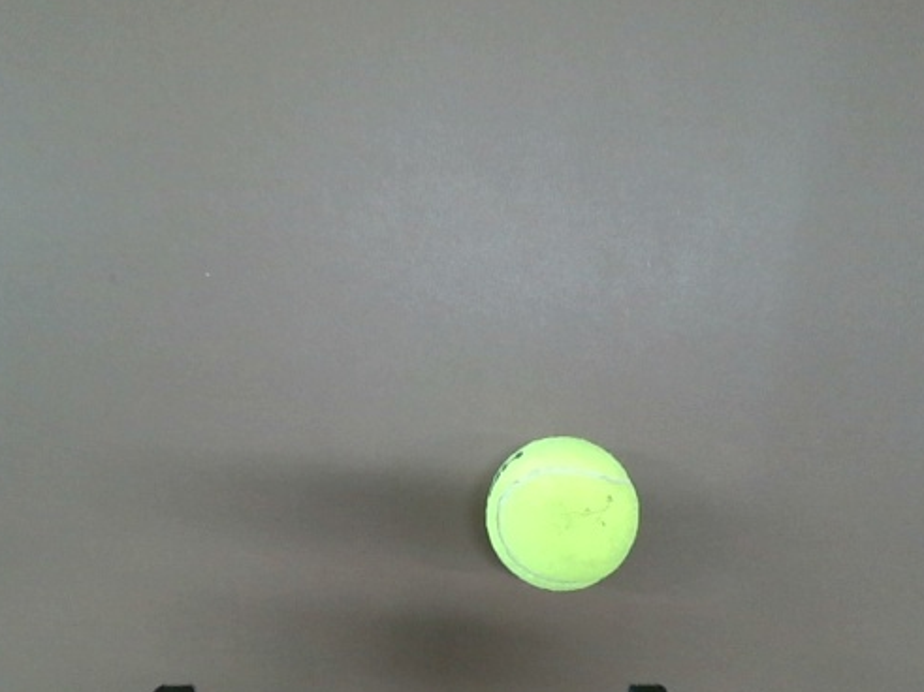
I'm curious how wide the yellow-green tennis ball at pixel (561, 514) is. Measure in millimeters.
That'd be about 64 millimeters.

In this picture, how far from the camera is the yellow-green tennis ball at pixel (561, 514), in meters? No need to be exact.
It's roughly 0.30 meters from the lens.

